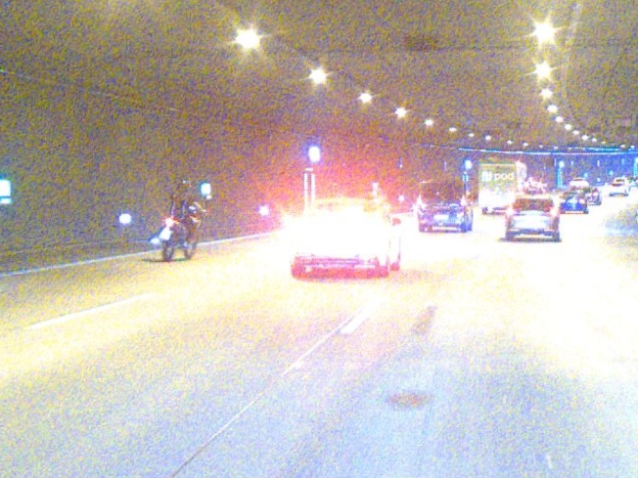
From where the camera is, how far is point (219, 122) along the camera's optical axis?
2198 inches

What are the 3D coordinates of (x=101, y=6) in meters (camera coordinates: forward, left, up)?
(30.51, 4.09, 4.21)

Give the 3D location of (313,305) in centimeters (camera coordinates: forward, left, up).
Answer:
(2180, 6, -86)

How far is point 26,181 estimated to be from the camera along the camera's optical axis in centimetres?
3553

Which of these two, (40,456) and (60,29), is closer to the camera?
(40,456)

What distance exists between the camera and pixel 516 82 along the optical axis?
53.6 m

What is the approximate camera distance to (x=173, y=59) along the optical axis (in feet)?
132

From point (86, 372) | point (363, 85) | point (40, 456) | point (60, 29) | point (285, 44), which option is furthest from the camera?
point (363, 85)

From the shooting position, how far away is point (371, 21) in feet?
111

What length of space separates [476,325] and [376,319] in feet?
4.38

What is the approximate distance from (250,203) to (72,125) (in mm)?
21975

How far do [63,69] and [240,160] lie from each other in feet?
69.3

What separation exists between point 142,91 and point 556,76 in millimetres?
13857

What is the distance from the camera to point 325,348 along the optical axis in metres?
15.8

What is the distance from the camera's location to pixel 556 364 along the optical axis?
14.3 meters

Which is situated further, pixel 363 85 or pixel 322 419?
pixel 363 85

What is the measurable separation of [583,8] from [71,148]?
14.2 meters

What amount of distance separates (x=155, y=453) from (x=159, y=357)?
17.7 ft

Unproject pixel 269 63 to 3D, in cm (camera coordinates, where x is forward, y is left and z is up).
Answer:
(4366, 134, 461)

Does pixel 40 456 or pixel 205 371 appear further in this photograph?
pixel 205 371

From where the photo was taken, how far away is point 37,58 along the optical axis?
1434 inches

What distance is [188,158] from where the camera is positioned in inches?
2019

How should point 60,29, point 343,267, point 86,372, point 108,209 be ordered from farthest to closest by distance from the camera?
1. point 108,209
2. point 60,29
3. point 343,267
4. point 86,372
